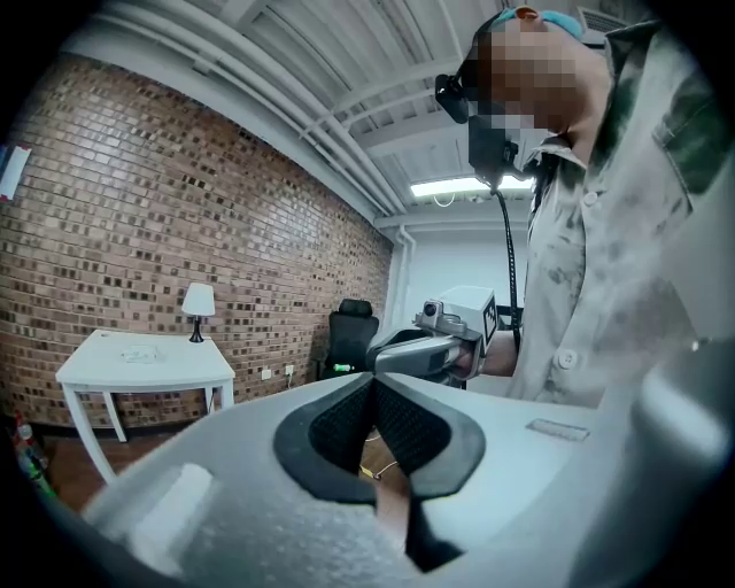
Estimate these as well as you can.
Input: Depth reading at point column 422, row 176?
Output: The distance between the lens and point column 422, row 176 is 6.8 ft.
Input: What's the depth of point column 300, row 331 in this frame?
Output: From the lens, point column 300, row 331 is about 5.4 ft away.
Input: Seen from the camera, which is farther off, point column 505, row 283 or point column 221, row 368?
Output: Seen from the camera, of point column 505, row 283 and point column 221, row 368 the further one is point column 505, row 283.
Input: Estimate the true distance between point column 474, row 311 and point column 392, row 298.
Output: Measured point to point, point column 474, row 311 and point column 392, row 298 are 9.9 ft apart.
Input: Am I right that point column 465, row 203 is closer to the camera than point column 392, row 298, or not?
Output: yes
